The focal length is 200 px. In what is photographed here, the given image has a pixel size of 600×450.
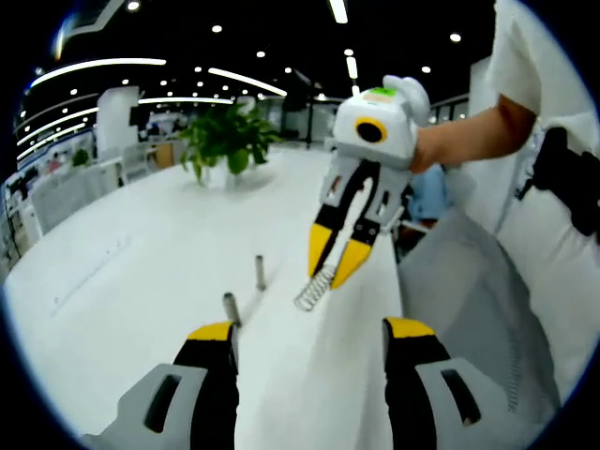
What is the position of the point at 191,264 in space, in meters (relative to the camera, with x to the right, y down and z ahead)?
(-0.206, 0.063, 0.310)

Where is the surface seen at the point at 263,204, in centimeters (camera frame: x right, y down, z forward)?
(-12.3, -7.2, 56.3)

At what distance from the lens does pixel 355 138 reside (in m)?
0.160

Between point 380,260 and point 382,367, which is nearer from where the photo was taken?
point 382,367

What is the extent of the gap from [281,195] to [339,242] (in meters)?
0.300

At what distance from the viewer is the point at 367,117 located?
0.133 meters

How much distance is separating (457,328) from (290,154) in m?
1.498

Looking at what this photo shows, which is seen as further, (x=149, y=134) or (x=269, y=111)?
(x=269, y=111)

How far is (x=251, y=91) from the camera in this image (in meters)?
4.721

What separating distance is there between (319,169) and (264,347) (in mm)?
978

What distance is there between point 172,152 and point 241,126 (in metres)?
3.903

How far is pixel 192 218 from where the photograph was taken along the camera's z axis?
45.3cm

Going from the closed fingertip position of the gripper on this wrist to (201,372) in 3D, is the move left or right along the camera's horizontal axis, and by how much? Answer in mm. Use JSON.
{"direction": "left", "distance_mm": 42}

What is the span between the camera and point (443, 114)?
3283mm

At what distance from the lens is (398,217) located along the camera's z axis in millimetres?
165

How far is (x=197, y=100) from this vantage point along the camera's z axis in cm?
427.9

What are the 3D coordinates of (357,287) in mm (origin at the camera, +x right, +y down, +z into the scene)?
(83, 94, 308)

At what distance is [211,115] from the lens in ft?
1.787

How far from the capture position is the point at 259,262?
26.5cm

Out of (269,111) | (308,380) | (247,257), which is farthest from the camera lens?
(269,111)

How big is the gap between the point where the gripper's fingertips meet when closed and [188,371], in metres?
0.081

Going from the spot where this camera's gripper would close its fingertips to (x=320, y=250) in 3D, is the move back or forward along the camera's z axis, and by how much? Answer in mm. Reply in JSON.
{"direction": "forward", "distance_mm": 59}

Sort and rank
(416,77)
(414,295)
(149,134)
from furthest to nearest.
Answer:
(149,134) > (416,77) > (414,295)

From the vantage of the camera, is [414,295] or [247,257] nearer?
[414,295]

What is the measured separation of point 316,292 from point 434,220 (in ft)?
3.424

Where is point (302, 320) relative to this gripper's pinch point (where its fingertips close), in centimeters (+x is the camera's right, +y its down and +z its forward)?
(-0.9, 6.2, 13.1)

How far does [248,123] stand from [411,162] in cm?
56.5
